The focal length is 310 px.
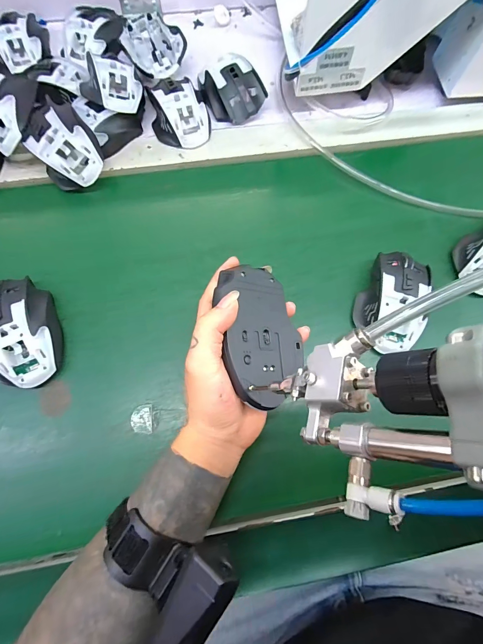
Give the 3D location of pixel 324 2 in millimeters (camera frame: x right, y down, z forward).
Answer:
(84, -320, 316)

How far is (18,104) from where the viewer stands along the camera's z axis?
1.158ft

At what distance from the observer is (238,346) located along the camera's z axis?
0.233 metres

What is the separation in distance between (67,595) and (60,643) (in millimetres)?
23

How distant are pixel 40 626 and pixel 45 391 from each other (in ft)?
0.598

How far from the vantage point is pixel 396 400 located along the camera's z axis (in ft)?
0.420

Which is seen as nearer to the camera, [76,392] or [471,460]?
[471,460]

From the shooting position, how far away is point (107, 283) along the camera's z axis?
36.0 cm

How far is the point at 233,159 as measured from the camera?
41.7cm

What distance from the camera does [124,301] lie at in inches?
14.07

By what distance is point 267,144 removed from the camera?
41.8 centimetres

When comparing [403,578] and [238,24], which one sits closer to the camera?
[403,578]

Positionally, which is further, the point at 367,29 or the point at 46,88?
the point at 46,88

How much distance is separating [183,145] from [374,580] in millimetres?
586

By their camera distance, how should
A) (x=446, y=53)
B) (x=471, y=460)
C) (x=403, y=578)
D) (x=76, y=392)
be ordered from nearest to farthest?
1. (x=471, y=460)
2. (x=76, y=392)
3. (x=403, y=578)
4. (x=446, y=53)

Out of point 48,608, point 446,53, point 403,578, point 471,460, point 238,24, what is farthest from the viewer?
point 238,24

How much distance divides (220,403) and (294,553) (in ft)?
0.571

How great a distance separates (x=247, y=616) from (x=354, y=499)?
0.369 metres

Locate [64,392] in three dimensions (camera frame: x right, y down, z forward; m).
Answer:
(-0.180, 0.072, 0.321)

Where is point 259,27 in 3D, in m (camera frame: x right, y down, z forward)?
(0.028, -0.454, 0.486)

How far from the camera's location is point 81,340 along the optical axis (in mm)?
335

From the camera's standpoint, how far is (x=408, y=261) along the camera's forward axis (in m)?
0.340

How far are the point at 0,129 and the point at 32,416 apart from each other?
0.328 meters
